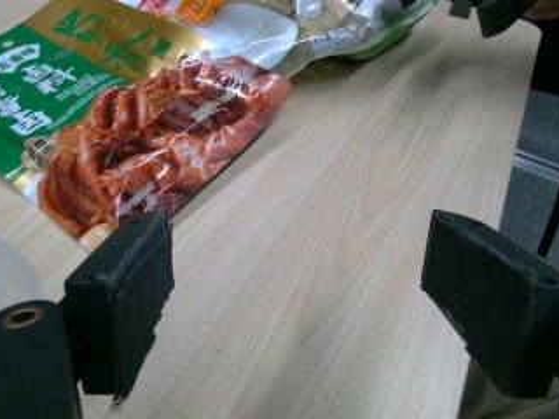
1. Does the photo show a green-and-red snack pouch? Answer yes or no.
Yes.
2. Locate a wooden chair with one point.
No wooden chair visible.
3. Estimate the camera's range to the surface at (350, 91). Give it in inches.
12.0
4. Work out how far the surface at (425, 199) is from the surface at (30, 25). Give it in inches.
13.0
